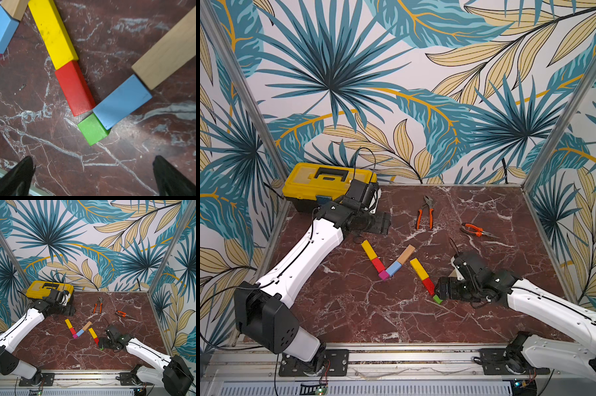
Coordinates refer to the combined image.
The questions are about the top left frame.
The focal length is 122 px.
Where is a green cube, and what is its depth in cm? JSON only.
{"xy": [93, 128], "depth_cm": 14.9}
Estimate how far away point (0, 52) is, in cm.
20.2
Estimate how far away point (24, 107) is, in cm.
20.9
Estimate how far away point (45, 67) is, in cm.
18.1
